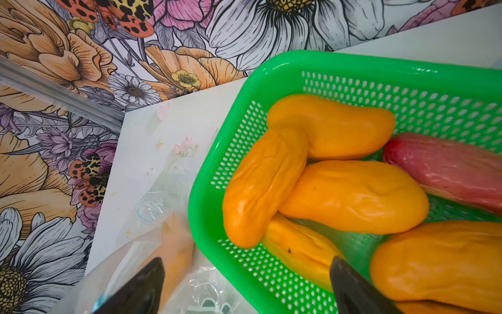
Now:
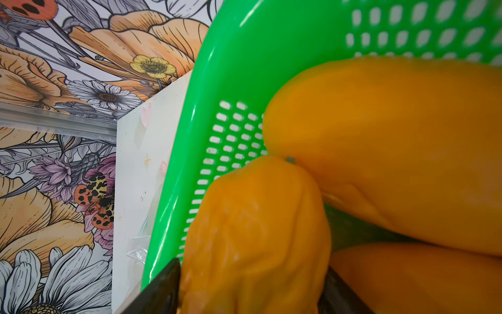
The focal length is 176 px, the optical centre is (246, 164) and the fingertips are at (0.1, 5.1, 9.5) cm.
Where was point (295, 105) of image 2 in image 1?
[285, 105]
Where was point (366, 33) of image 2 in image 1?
[309, 87]
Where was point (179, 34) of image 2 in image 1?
[215, 65]
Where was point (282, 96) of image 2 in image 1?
[278, 104]
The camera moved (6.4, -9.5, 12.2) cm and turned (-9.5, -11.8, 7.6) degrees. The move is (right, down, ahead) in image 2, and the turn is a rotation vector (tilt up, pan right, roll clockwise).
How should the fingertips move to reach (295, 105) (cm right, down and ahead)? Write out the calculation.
In image 1: (285, 105)
Lens distortion: small, but non-square pixels can throw off triangulation
Depth ≈ 9.6 cm
Right of the camera ≈ 2.7 cm
Down from the camera ≈ -3.0 cm
From the fingertips = (right, down, depth) - fingertips = (2.7, -3.0, 9.6) - (0.1, 5.1, 9.5) = (2.6, -8.1, 0.1) cm
Would closing now pinch that exact spot? no
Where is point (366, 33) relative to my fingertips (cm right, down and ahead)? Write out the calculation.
In image 1: (309, 87)
Lens distortion: small, but non-square pixels can throw off triangulation
Depth ≈ 8.9 cm
Right of the camera ≈ 6.1 cm
Down from the camera ≈ -6.2 cm
From the fingertips = (right, down, depth) - fingertips = (6.1, -6.2, 8.9) - (0.1, 5.1, 9.5) = (6.0, -11.3, -0.6) cm
Would closing now pinch that exact spot? no
